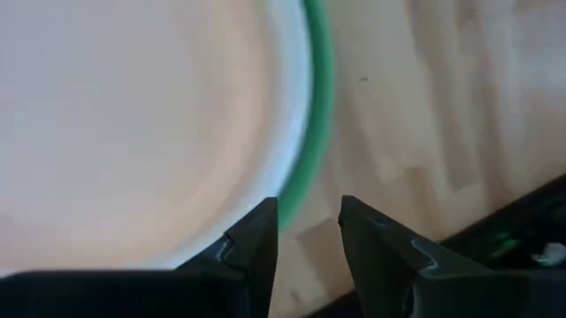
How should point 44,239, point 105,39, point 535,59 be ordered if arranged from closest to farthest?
point 105,39, point 44,239, point 535,59

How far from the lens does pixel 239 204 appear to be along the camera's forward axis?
0.193m

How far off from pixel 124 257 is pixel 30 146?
0.285 ft

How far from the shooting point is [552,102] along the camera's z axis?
235mm

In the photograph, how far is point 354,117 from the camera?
0.199 m

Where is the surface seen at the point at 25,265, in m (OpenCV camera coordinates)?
(-0.159, 0.068, 0.177)

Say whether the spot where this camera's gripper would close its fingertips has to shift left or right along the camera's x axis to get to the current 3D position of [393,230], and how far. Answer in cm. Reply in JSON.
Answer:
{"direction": "right", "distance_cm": 1.8}

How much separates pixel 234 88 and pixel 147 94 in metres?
0.050

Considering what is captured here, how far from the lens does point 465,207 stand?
24.9cm

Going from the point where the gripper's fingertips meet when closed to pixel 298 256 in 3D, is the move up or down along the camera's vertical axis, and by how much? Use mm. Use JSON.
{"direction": "down", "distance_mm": 60}

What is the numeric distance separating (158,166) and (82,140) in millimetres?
43

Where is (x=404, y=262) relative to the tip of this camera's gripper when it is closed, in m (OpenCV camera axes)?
(0.015, 0.004, -0.049)

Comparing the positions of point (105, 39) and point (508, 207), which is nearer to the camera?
point (105, 39)

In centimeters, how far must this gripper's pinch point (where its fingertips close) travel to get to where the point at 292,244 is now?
12.0

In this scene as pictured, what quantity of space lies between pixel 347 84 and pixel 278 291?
0.168 meters

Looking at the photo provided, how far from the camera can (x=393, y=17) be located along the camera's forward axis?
18.3 centimetres

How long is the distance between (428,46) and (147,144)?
0.195m

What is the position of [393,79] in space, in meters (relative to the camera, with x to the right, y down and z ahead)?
(0.077, -0.053, 0.196)

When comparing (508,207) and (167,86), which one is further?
(508,207)

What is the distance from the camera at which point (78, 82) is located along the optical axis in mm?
154

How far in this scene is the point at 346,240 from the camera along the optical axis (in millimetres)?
95

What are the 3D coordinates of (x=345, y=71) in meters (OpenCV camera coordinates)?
(0.041, -0.055, 0.187)

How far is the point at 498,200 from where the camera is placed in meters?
0.256

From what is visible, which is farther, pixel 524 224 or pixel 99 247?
pixel 524 224

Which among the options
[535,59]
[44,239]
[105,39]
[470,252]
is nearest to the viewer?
[105,39]

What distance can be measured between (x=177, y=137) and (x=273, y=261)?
0.113m

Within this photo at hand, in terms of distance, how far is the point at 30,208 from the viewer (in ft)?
0.553
